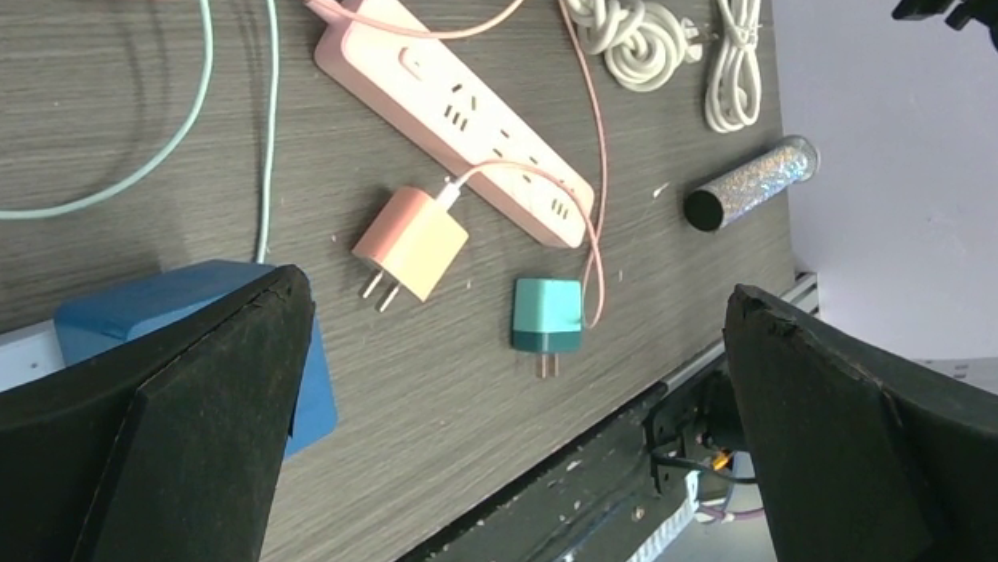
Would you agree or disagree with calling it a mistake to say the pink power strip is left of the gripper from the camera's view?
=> disagree
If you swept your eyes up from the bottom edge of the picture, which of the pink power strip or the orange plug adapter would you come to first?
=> the orange plug adapter
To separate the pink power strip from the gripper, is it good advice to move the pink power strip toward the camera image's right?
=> no
